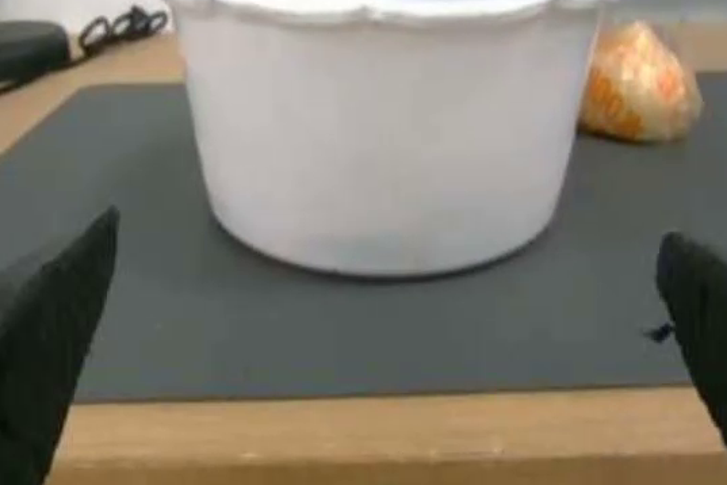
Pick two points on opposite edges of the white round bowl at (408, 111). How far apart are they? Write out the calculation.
Real size ≈ 18.2 cm
Opposite edges: (192, 111), (577, 111)
Size in the image = 577 - 192 = 385 px
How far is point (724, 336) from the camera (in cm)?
10.3
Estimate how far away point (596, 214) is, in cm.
35.0
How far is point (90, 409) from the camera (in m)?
0.242
